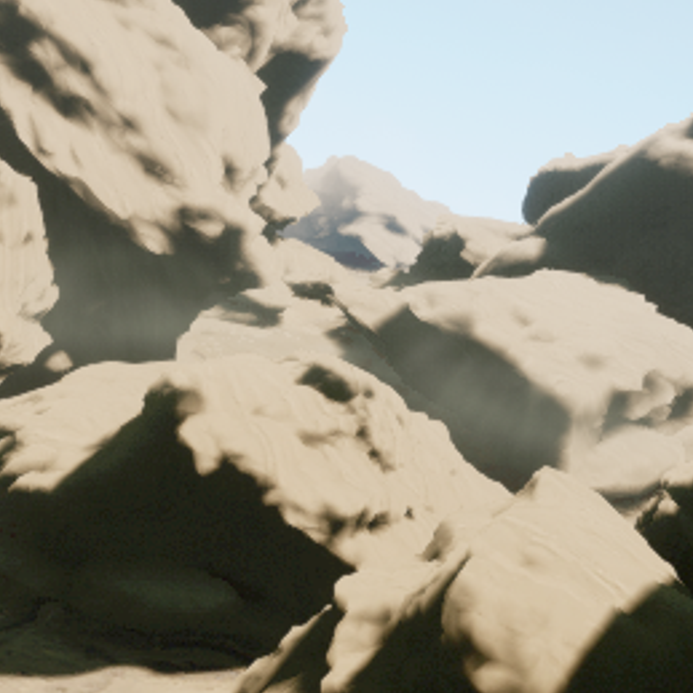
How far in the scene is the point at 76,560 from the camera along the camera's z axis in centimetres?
4233

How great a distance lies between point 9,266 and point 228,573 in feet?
108

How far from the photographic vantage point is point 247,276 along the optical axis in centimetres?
8009

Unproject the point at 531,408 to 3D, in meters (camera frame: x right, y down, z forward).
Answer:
(15.66, 5.27, 69.51)

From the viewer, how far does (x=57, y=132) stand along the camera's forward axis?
74.3 metres

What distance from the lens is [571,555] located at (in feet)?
84.1

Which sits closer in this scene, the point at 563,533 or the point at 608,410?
the point at 563,533

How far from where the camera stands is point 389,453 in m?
44.8

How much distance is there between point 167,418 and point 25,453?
825cm

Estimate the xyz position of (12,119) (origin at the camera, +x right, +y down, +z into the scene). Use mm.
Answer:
(-24471, -16963, 73857)

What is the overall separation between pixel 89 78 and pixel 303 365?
4301cm

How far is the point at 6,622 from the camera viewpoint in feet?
127

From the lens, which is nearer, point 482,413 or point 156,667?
point 156,667

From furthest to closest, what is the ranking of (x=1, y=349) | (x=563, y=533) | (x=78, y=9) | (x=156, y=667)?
1. (x=78, y=9)
2. (x=1, y=349)
3. (x=156, y=667)
4. (x=563, y=533)

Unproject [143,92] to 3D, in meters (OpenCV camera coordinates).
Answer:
(-16.26, -21.29, 80.25)

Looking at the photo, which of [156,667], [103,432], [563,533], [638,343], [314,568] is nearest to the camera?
[563,533]

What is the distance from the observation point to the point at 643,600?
80.4 feet

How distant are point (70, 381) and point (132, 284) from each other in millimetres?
22891

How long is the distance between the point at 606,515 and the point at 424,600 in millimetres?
9189

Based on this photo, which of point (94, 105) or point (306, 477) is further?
point (94, 105)

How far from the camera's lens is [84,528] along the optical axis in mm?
41502

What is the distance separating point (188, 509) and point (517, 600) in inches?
843

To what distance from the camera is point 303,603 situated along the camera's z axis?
40196mm
